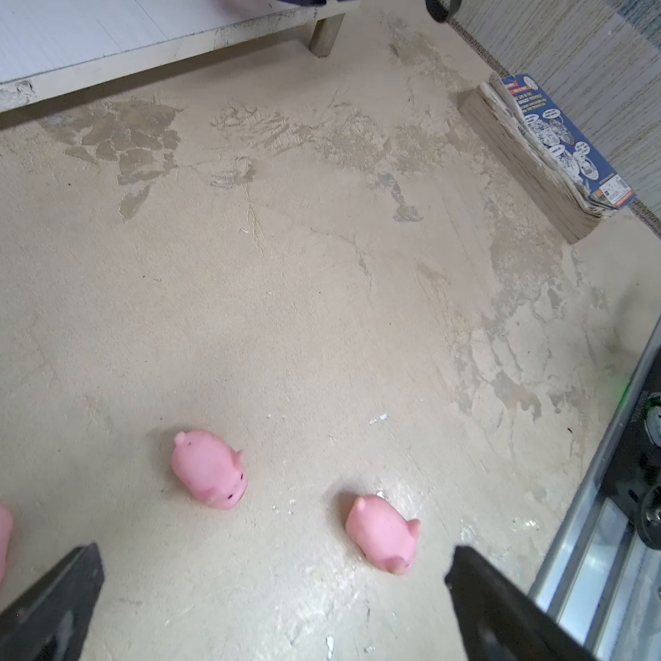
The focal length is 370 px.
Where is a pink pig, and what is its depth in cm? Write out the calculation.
Location: (206, 464)
Edge pixels: (174, 447), (245, 492)
Size in the image = sqrt((245 - 174)**2 + (492 - 447)**2) = 84 px
Real size ~ 4.5 cm
Distance = focal length * real size / size in the image = 370 * 4.5 / 84 = 19.8 cm
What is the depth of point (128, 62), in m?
0.248
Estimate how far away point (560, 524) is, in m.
0.276
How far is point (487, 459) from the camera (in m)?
0.279
